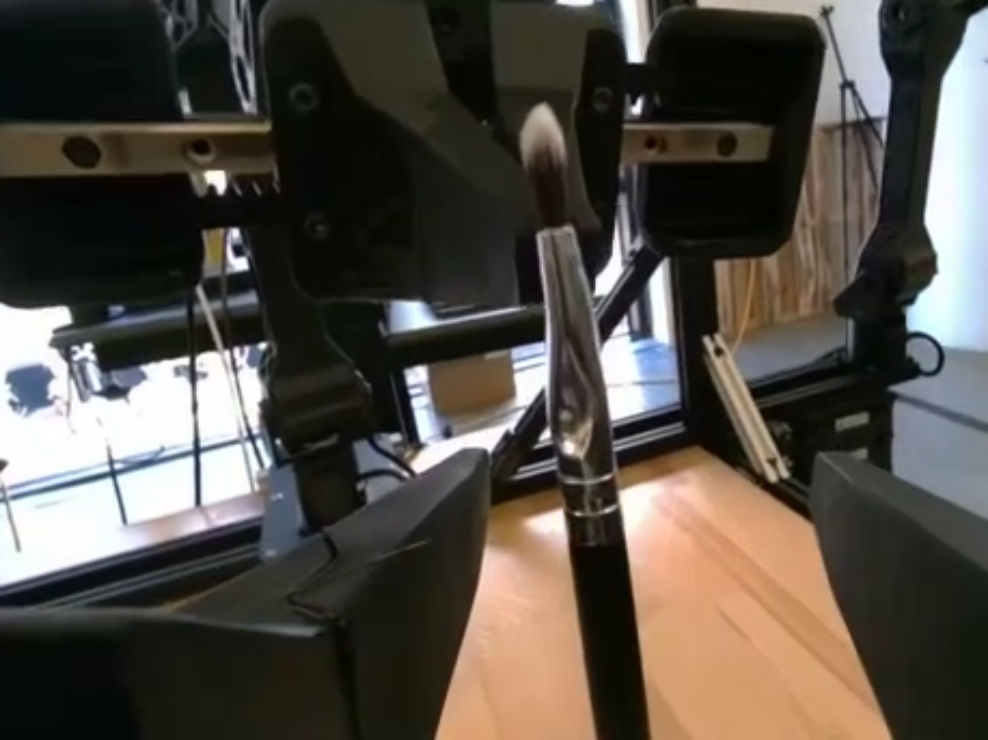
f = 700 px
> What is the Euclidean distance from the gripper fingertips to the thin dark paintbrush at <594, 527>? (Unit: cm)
The fingertips are 2.1 cm from the thin dark paintbrush at <594, 527>.
